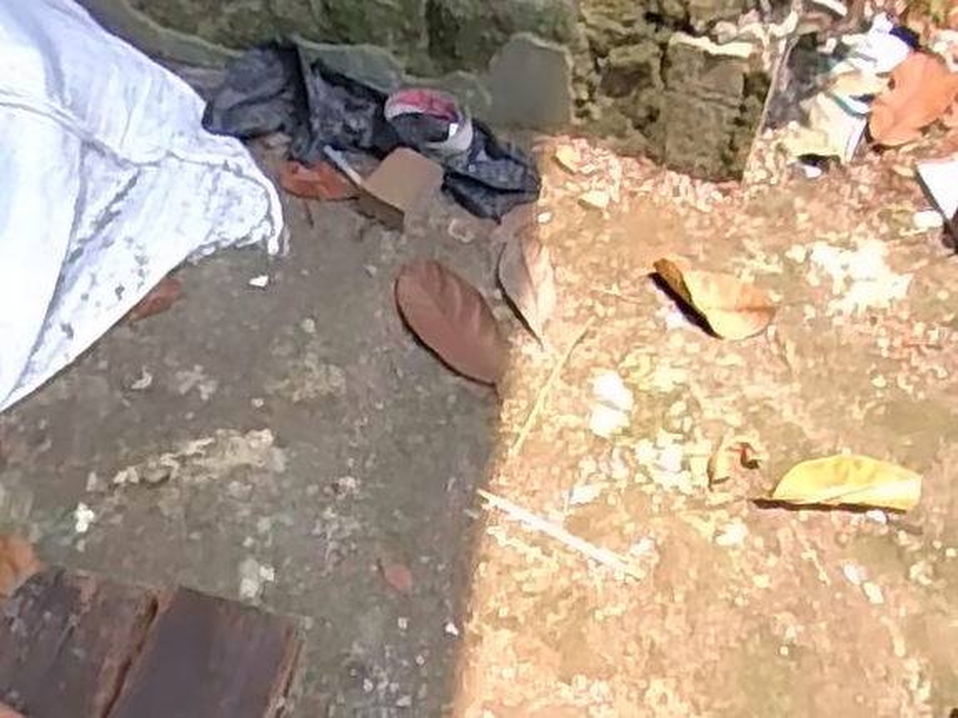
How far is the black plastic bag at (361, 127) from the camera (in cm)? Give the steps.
Opposite edges: (223, 79), (539, 187)
Actual size ≈ 33.0 cm
Apparent size = √((539 - 223)² + (187 - 79)²) = 334 px
Focal length ≈ 1010 px
Distance = focal length × actual size / apparent size = 1010 × 33.0 / 334 = 99.8 cm
